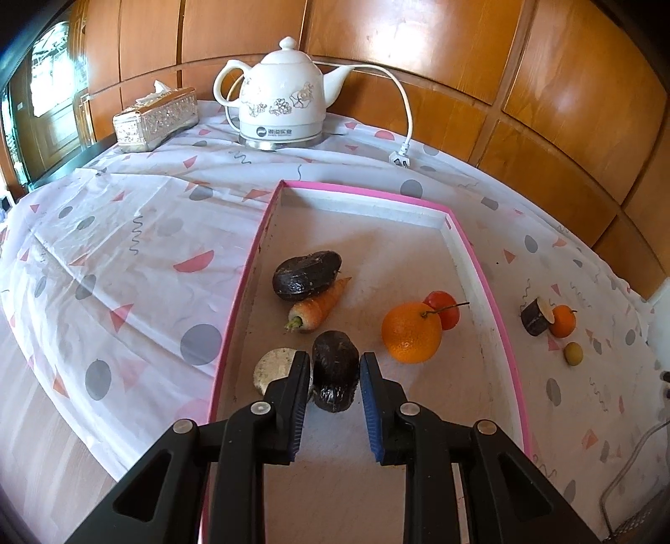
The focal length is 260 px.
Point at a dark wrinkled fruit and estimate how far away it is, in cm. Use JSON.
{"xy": [335, 370], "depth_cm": 11.6}
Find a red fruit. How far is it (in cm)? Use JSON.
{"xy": [444, 308], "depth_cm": 16.6}
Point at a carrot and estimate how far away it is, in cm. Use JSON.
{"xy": [320, 308], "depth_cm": 16.4}
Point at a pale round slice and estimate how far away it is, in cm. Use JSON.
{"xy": [274, 368], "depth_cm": 12.9}
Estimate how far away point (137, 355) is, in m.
0.138
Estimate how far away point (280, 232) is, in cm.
22.9
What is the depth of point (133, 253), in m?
0.195
